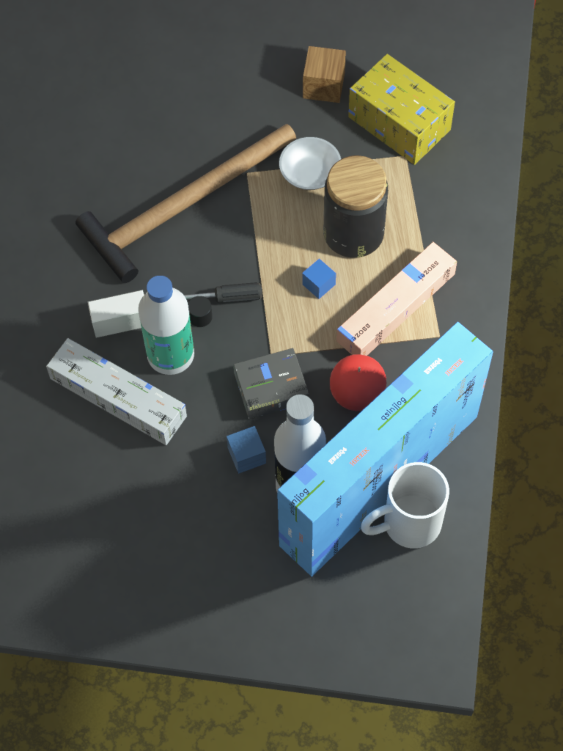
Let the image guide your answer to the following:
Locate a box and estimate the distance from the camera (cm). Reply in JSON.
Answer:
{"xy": [400, 108], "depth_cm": 209.4}

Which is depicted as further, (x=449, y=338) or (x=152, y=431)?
(x=152, y=431)

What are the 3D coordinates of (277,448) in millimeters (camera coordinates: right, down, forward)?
(-5, 84, 1799)

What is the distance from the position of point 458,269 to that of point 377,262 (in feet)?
0.351

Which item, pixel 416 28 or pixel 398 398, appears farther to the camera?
pixel 416 28

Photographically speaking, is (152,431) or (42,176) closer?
(152,431)

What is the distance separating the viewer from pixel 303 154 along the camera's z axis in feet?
6.999

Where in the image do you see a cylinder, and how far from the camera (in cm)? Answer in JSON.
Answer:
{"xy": [200, 311], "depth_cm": 200.6}

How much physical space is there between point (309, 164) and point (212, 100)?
176mm

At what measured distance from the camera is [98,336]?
6.631 feet

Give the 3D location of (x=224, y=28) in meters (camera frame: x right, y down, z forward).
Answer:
(-0.082, -0.498, 2.240)

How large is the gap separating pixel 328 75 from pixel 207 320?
0.394m

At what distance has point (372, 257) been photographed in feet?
6.790

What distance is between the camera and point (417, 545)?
1.884 meters

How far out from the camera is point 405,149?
6.960ft

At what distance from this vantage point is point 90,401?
78.01 inches

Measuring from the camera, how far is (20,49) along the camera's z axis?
2228mm

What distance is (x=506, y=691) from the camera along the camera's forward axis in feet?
8.936

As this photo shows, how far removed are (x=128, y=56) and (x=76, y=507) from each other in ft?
2.245
